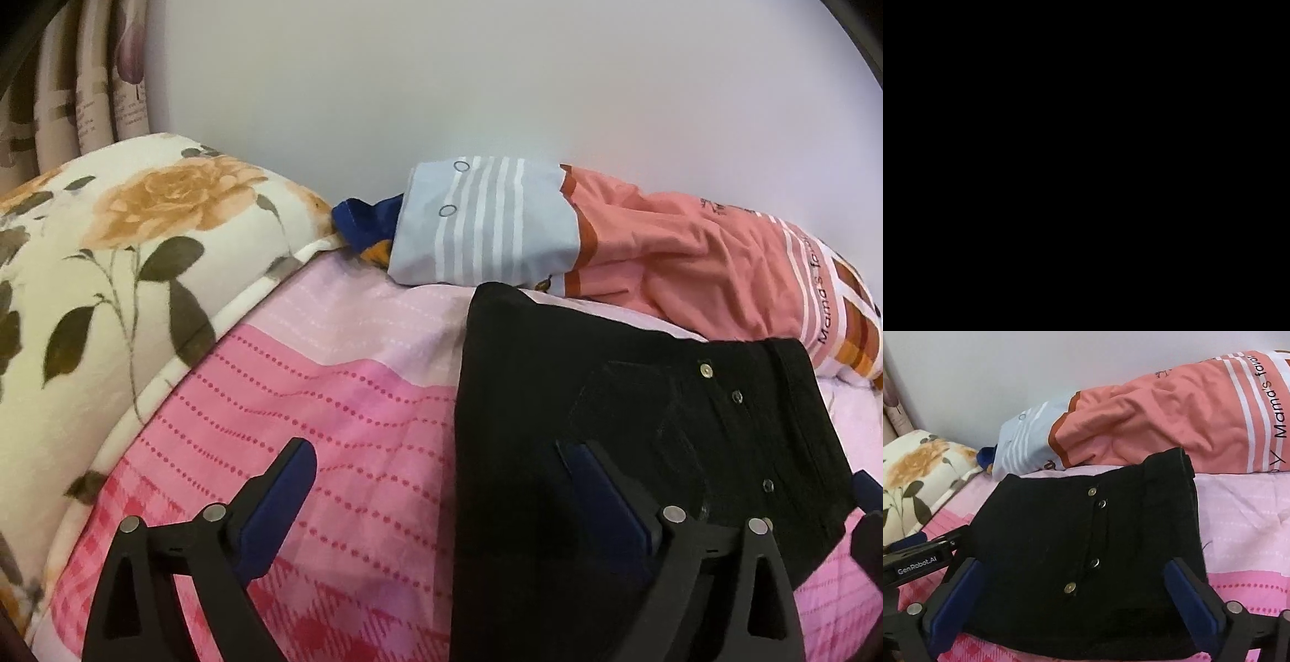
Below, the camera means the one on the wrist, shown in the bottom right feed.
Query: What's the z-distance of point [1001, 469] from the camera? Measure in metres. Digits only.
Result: 0.397
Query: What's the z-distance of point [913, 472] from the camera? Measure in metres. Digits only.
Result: 0.394
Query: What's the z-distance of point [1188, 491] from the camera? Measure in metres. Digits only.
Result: 0.160
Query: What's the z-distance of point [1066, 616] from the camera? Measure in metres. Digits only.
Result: 0.144
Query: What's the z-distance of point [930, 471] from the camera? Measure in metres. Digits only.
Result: 0.395
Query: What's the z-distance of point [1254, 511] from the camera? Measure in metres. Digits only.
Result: 0.193
